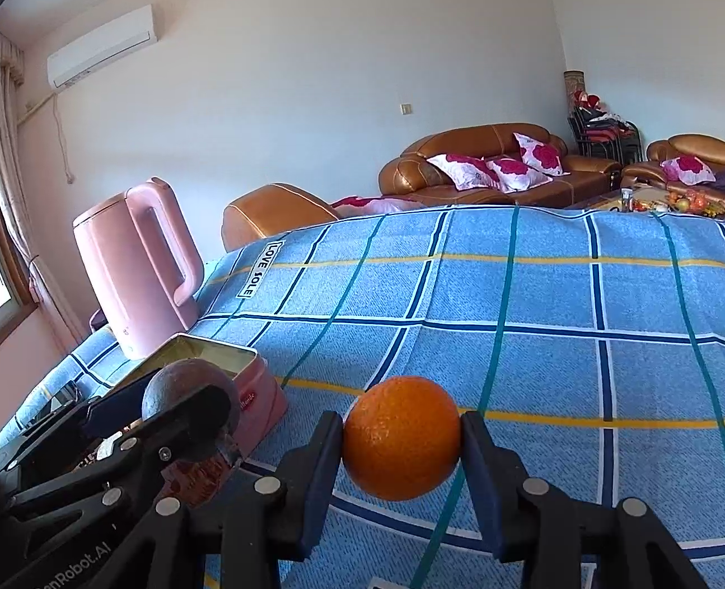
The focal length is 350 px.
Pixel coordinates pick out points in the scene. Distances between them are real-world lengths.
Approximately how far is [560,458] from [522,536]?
11.2cm

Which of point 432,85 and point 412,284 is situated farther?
point 432,85

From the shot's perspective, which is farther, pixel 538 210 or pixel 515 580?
pixel 538 210

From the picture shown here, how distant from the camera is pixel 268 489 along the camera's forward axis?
0.232 feet

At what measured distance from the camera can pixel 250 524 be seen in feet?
0.191

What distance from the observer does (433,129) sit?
8.577 ft

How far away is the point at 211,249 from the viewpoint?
7.155 ft

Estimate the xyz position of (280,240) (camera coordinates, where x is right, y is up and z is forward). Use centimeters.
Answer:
(-11.3, 7.5, 46.3)

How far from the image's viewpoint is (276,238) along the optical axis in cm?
47.7

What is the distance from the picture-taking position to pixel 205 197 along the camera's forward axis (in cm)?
206.5

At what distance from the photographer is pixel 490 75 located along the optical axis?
2.660 meters

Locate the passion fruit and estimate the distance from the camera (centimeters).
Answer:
(182,388), 12.4 centimeters

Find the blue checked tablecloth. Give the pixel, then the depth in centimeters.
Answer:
(562, 309), 23.0 centimeters

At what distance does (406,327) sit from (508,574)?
7.86 inches

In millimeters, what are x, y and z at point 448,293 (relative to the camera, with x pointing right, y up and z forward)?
(72, 2, 285)

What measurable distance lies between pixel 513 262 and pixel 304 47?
253.7 cm

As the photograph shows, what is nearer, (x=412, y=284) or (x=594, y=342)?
(x=594, y=342)

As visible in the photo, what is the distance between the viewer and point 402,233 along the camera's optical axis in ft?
1.196

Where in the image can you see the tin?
(249, 388)

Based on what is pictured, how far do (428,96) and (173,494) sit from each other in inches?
118.78
